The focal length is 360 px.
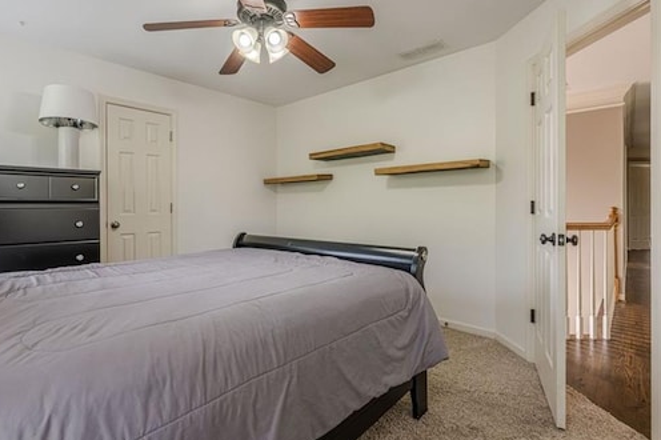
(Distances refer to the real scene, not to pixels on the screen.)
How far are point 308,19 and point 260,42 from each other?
350 mm

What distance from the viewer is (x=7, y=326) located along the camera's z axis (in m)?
0.93

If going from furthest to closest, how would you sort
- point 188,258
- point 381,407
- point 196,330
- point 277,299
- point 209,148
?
point 209,148
point 188,258
point 381,407
point 277,299
point 196,330

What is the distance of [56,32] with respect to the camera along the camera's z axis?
8.53 feet

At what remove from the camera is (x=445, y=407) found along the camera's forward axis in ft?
7.05

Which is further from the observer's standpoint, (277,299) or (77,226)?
(77,226)

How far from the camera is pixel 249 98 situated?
174 inches

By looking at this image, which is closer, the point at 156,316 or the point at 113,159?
the point at 156,316

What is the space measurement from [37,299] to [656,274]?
2.65m

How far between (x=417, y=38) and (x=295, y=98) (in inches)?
74.0

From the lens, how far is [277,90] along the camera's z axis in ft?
13.7

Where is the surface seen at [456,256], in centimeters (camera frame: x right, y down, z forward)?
(113, 33, 348)

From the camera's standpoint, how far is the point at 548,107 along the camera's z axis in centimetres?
224

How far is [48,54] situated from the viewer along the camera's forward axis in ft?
9.21

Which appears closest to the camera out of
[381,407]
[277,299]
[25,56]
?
[277,299]

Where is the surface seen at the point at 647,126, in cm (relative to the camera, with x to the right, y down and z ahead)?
(440, -133, 555)

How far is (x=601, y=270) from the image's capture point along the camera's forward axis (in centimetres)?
362

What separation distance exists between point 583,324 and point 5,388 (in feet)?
13.4

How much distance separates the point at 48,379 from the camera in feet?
2.30

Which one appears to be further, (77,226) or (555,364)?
(77,226)

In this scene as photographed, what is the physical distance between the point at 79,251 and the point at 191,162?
165 cm

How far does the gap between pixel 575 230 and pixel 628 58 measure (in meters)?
1.59

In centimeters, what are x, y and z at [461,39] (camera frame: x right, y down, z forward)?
(107, -151, 311)
